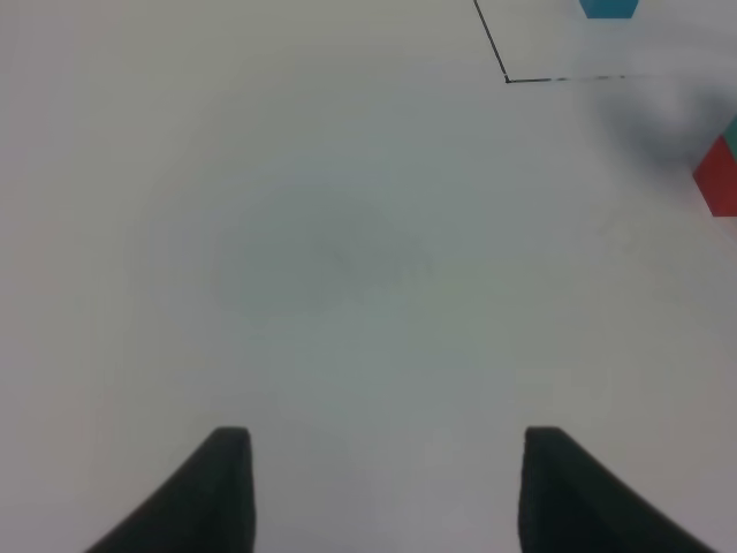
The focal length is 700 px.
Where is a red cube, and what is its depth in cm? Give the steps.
Location: (715, 175)
Opposite edges: (715, 145), (715, 216)
Apparent size = 216 - 145 = 71 px
Real size ≈ 4.7 cm
Distance = focal length × real size / apparent size = 700 × 4.7 / 71 = 46.3 cm
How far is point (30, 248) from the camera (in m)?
0.423
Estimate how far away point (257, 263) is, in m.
0.428
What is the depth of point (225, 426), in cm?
35.9
